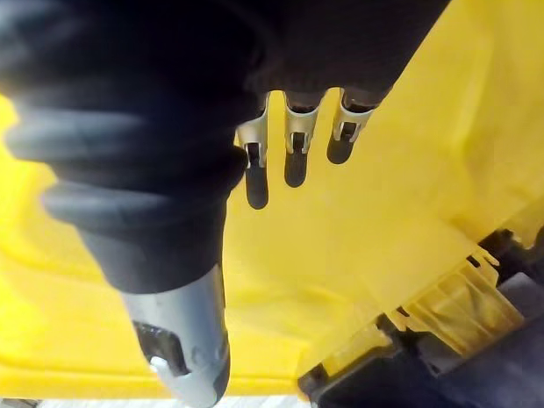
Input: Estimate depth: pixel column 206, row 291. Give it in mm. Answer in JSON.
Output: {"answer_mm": 67}
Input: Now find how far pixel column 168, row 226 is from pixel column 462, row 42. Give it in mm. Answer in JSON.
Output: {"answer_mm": 255}
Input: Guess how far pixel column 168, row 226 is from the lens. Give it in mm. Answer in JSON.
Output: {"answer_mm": 54}
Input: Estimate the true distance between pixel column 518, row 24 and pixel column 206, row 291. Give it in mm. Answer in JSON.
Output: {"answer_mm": 286}
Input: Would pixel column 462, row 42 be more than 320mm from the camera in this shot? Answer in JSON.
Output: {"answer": false}
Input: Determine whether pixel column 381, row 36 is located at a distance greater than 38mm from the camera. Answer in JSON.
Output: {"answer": true}
